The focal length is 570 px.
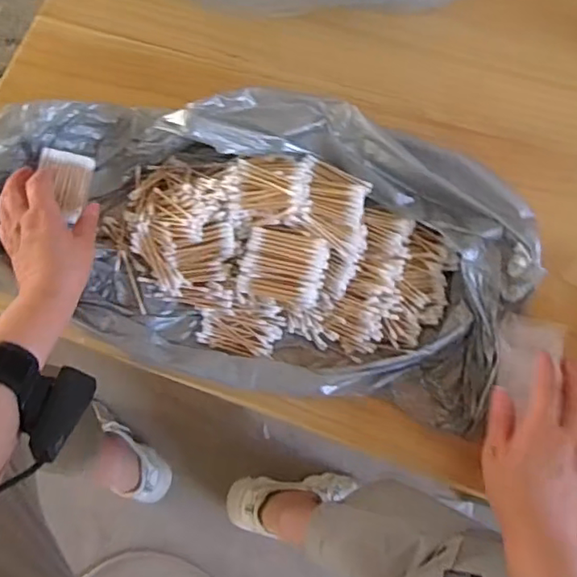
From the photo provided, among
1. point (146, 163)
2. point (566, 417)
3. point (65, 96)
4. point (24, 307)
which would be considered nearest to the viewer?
point (24, 307)

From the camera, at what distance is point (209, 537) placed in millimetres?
1034

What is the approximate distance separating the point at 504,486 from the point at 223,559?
2.165 feet

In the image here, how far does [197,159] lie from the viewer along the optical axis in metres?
0.613

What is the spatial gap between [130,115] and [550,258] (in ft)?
1.577

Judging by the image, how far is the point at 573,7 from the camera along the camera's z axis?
2.311 feet

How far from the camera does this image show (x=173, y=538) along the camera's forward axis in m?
1.033

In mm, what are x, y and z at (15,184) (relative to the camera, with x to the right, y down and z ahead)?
(-260, -99, 503)

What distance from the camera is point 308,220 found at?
0.546 meters

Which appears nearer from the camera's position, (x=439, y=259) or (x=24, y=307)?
(x=24, y=307)

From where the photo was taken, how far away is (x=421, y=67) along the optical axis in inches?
27.29

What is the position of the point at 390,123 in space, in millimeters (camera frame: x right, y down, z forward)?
(118, -198, 679)

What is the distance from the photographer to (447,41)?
696 millimetres

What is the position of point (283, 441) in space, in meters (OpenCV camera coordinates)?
(-0.017, 0.274, 1.072)

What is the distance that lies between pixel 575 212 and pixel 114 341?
1.696 ft

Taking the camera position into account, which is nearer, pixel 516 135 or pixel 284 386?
pixel 284 386

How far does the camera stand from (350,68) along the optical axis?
68.2 cm

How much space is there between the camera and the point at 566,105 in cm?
69.2

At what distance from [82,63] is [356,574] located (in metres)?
0.722

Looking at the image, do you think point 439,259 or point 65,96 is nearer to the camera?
point 439,259

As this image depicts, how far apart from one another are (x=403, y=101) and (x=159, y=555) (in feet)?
2.800

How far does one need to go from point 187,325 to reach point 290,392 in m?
0.120

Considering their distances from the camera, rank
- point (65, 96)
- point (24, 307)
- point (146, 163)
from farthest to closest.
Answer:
1. point (65, 96)
2. point (146, 163)
3. point (24, 307)
